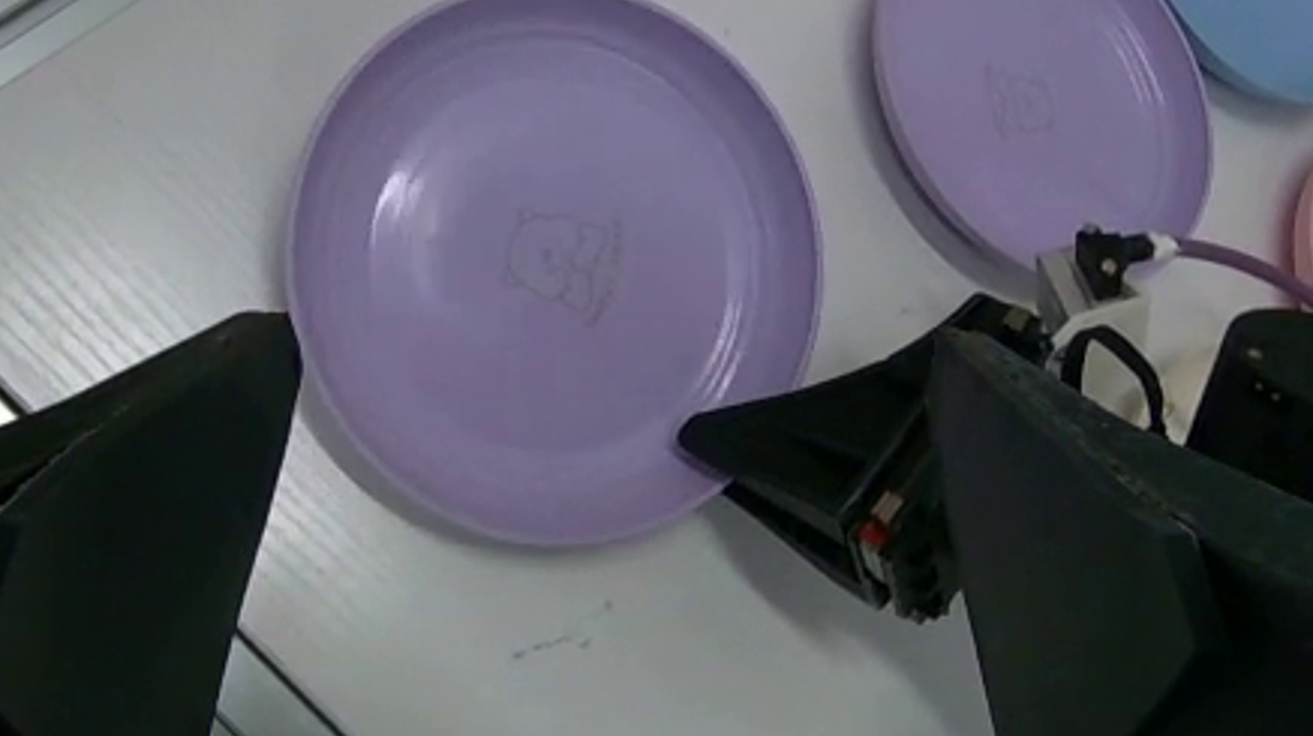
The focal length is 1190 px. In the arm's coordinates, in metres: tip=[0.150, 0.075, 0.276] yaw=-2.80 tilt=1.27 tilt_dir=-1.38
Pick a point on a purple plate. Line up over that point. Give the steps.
Purple plate: pixel (554, 229)
Where the gripper would land: (287, 529)
Error right in the picture ≈ 0.086 m
Error up in the picture ≈ 0.114 m
Picture right, in the arm's axes = (cos(yaw), sin(yaw)) = (cos(-2.80), sin(-2.80)) = (-0.942, -0.335)
Picture up, in the arm's axes = (-sin(yaw), cos(yaw)) = (0.335, -0.942)
Move = error right × picture right + error up × picture up = 0.086 × (-0.942, -0.335) + 0.114 × (0.335, -0.942) = (-0.043, -0.136) m
New position = tip + move = (0.150, 0.075) + (-0.043, -0.136) = (0.107, -0.061) m
Distance to move = √((-0.043)² + (-0.136)²) = 0.143 m
Already lined up (within 0.02 m)? 0.143 ≥ 0.02, so no
